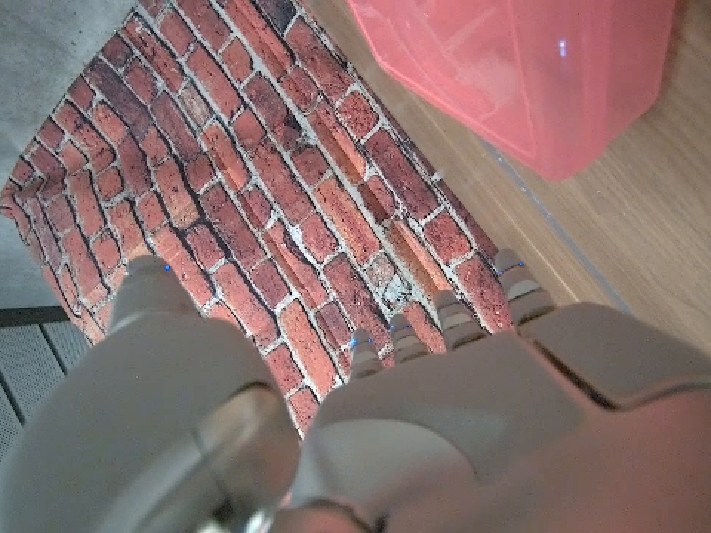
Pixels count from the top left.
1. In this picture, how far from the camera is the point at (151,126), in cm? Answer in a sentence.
In this image, the depth of the point at (151,126) is roughly 82.4 centimeters.
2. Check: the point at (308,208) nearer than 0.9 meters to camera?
Yes.
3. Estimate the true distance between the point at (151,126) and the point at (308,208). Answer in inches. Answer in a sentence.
The point at (308,208) lies at a distance from the point at (151,126) of about 18.2 inches.
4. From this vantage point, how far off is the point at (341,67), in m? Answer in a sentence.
Measured from the camera, the point at (341,67) is 0.685 meters away.
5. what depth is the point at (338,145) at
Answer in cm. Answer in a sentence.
Measured from the camera, the point at (338,145) is 68.3 centimeters away.
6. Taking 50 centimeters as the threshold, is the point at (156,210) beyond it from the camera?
Yes.
